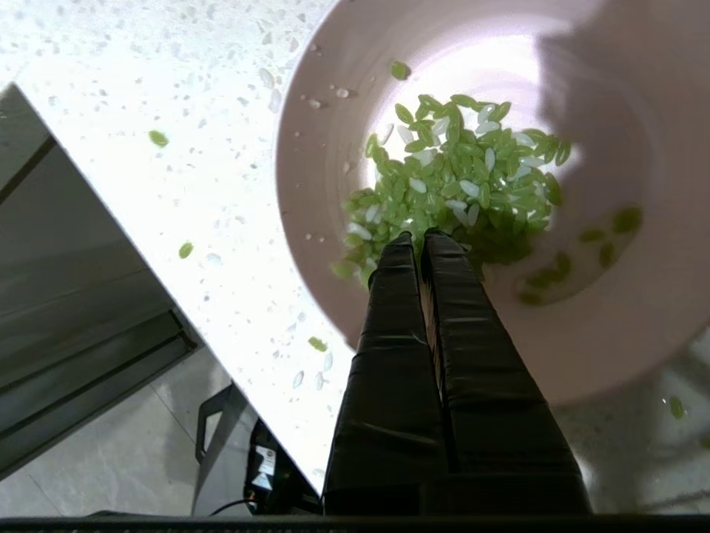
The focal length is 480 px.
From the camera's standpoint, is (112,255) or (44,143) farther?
(112,255)

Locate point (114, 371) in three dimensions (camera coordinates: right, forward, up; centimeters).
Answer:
(-46.0, 94.3, -20.1)

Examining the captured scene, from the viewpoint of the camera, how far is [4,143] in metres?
0.238

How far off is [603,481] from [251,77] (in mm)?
192

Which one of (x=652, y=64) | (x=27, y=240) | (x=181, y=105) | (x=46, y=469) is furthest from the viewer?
(x=46, y=469)

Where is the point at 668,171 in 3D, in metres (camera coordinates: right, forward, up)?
(0.096, 0.139, 0.029)

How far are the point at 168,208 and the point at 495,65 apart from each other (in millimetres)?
134

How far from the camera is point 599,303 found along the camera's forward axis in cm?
15.4

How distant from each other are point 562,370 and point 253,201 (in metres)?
0.125

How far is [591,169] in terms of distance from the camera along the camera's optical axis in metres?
0.149

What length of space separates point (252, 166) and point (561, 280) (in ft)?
0.389

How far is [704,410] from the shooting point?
14.8 cm

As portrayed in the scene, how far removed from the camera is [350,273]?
167mm

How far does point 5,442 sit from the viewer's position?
2.454 ft

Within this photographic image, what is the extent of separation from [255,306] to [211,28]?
4.09 inches

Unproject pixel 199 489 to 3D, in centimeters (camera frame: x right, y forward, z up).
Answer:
(-30.4, 94.9, -43.7)

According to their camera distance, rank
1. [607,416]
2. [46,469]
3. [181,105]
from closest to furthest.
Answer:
[607,416]
[181,105]
[46,469]

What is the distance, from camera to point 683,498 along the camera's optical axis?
155 mm

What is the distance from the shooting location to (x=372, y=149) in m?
0.166

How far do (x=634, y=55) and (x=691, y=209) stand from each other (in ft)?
0.158

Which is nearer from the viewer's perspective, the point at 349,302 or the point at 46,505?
the point at 349,302

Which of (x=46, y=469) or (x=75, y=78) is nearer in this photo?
(x=75, y=78)

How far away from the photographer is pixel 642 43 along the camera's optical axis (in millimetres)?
130
